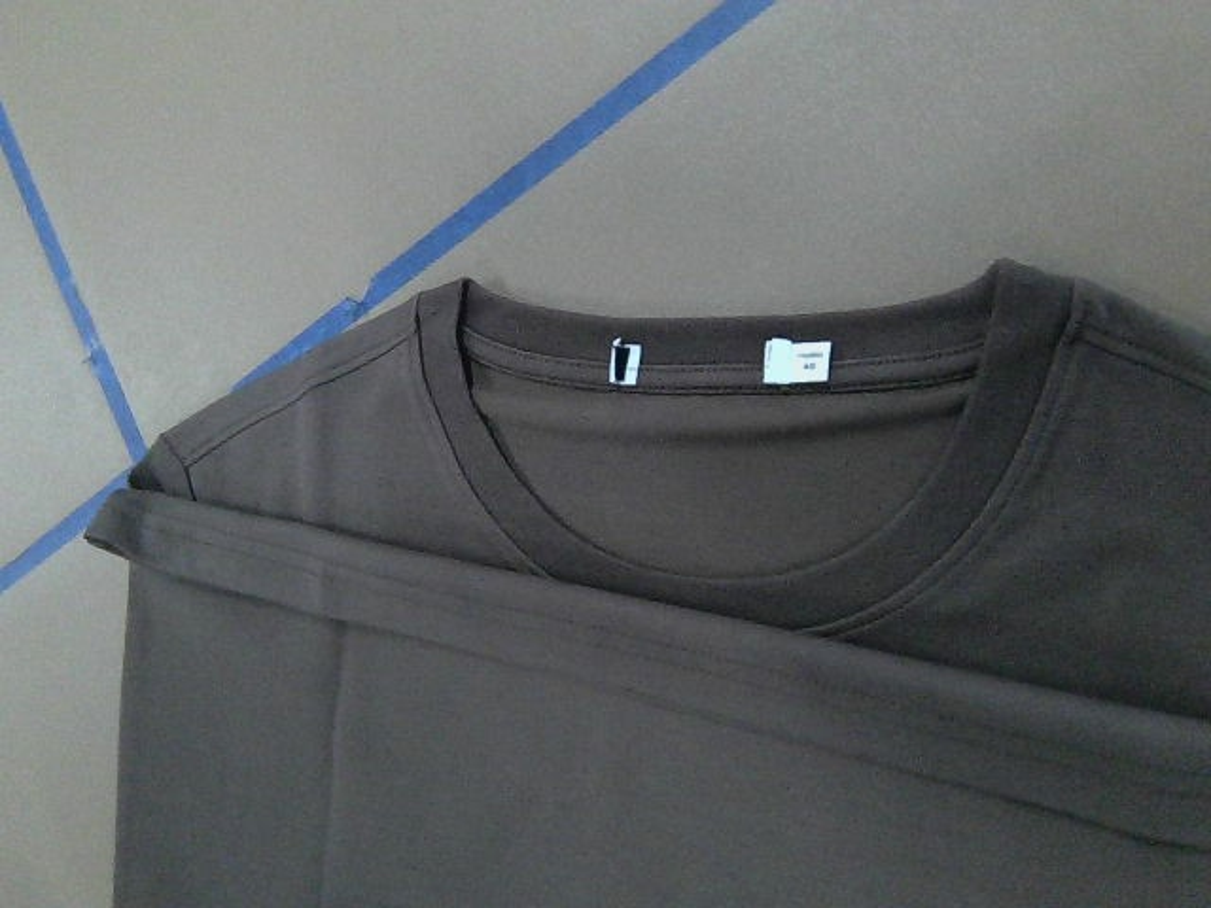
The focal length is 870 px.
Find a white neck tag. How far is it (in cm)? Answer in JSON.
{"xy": [791, 364], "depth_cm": 25.7}
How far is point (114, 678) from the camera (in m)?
0.38
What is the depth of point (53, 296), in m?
0.39
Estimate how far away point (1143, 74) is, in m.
0.22
